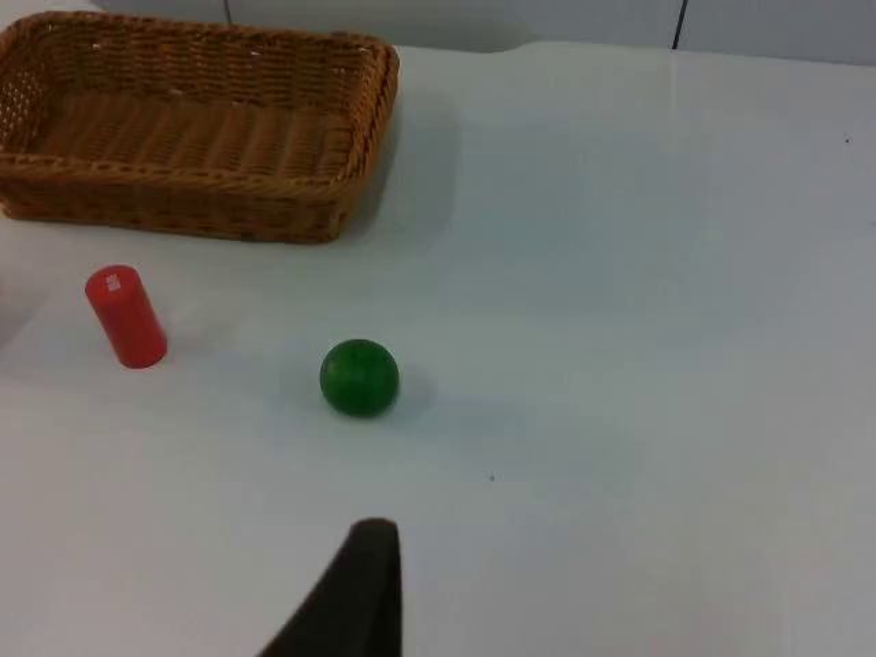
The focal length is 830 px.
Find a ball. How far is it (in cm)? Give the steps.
Location: (359, 379)
Endpoints: (321, 372), (398, 383)
Apparent span = sqrt((398 - 321)^2 + (383 - 372)^2) = 78 px
Real span: about 4.2 cm
Depth = focal length * real span / apparent span = 830 * 4.2 / 78 = 44.7 cm
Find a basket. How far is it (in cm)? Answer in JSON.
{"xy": [193, 123], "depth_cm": 65.3}
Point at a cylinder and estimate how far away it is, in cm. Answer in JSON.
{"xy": [127, 319], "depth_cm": 46.5}
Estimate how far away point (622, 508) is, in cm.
43.7
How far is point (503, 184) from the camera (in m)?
0.606
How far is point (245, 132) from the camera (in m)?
0.646
